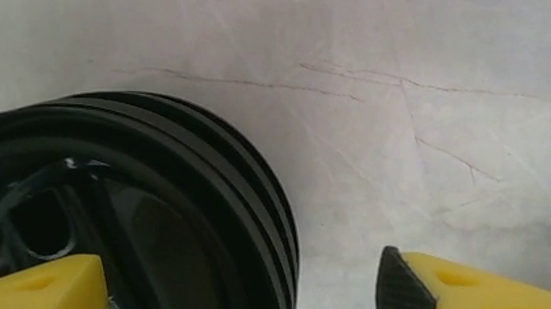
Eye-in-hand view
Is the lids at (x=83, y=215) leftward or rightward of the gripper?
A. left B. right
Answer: A
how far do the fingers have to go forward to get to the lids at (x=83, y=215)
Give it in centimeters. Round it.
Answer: 2 centimetres
